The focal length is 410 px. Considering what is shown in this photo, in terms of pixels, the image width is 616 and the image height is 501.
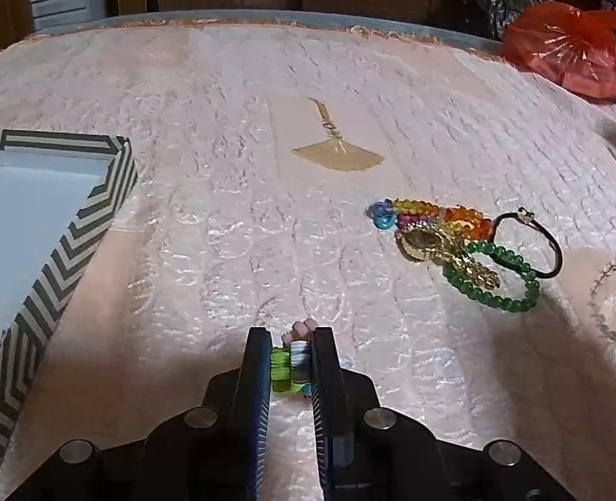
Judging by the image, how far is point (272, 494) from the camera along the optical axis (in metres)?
0.156

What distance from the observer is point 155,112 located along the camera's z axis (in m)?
0.341

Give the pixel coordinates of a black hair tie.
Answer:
(537, 242)

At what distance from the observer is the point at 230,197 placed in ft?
0.905

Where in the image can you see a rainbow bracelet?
(431,215)

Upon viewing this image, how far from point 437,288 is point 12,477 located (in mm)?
262

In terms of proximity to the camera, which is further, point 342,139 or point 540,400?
point 342,139

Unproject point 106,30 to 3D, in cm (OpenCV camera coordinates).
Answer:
(-30.1, -32.9, 49.1)

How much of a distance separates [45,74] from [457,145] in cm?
48.3

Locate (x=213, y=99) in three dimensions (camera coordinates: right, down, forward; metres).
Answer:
(-0.090, -0.145, 0.365)

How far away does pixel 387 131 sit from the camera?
0.356m

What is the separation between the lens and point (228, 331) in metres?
0.209

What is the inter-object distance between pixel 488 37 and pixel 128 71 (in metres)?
0.725

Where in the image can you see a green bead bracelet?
(497, 278)

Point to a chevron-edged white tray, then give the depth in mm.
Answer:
(61, 262), 188 mm

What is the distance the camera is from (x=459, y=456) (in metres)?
0.071

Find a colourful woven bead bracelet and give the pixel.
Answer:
(290,369)

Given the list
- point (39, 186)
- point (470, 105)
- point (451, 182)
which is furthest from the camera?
point (470, 105)

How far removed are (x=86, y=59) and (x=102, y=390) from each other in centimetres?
43.6

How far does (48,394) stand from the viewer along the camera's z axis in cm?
16.8

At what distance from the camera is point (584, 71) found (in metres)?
0.477

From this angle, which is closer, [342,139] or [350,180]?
[350,180]
